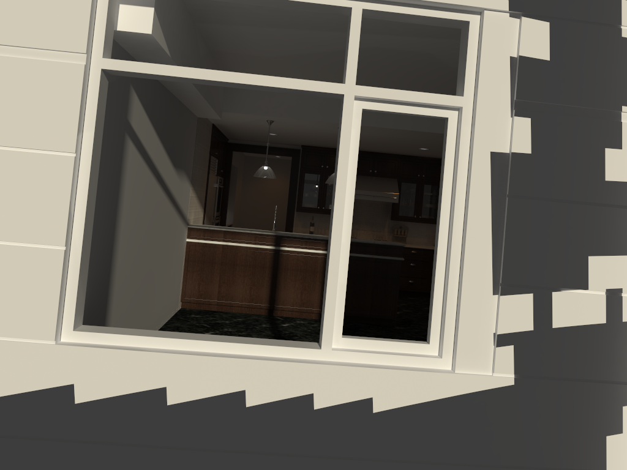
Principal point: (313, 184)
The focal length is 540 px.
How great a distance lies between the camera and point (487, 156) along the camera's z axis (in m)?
3.28

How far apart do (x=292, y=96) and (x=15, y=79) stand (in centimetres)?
426

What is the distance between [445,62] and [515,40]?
198cm

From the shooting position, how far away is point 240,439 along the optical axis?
3.09 m

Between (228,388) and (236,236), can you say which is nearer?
(228,388)

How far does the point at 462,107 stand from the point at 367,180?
677 cm

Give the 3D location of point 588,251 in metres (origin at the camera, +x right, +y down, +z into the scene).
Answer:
(1.68, 0.41, 3.29)

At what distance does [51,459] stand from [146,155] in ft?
8.03

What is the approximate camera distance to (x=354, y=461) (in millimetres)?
3133

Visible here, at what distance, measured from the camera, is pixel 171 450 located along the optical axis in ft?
10.0

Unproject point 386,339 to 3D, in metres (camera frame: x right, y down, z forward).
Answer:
(0.45, 0.97, 3.36)

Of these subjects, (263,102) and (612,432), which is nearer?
(612,432)

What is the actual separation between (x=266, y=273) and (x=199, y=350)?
3.88 meters

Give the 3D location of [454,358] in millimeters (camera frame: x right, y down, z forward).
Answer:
(847, 1051, 3256)

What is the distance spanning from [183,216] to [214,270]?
2.81 ft

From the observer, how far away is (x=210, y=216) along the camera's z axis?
351 inches

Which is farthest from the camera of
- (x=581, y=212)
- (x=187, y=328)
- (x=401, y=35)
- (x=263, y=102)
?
(x=263, y=102)

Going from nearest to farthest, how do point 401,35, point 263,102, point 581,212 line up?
point 581,212
point 401,35
point 263,102

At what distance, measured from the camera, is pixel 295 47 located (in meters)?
5.22

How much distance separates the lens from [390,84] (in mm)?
6391

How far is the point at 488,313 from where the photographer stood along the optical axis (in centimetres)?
325

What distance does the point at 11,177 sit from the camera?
3062 mm
